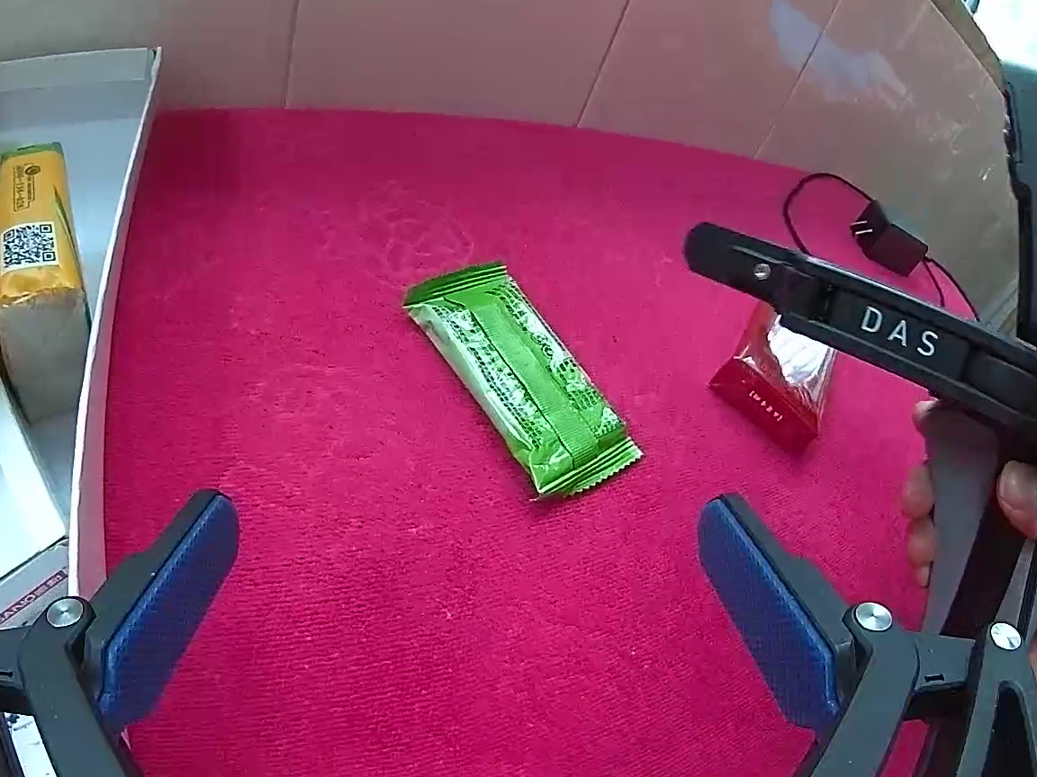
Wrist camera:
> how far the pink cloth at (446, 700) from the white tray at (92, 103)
roughly 30.7 cm
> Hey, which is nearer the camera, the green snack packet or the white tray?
The closer one is the green snack packet.
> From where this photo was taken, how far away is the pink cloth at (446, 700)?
Roughly 12.7 cm.
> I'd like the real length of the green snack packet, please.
9.5 cm.
